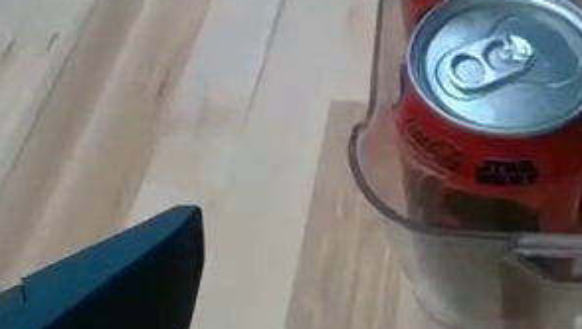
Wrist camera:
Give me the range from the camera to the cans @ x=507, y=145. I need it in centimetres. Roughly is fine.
Depth: 16 cm.
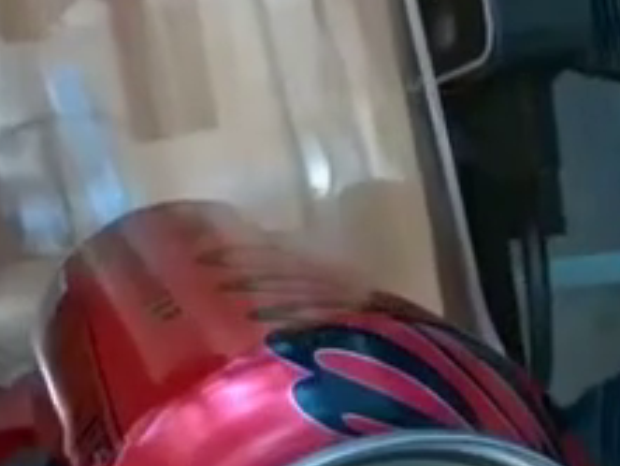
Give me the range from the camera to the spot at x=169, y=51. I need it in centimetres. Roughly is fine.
Depth: 25 cm.
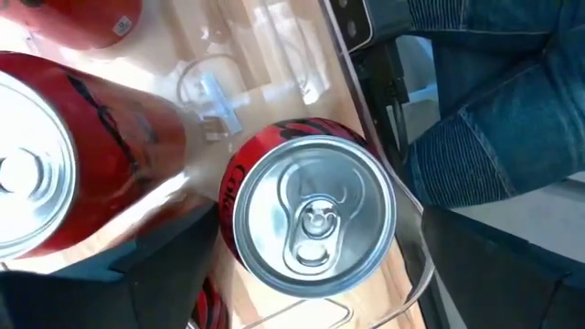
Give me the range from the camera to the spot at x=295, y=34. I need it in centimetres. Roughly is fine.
Depth: 21 cm.
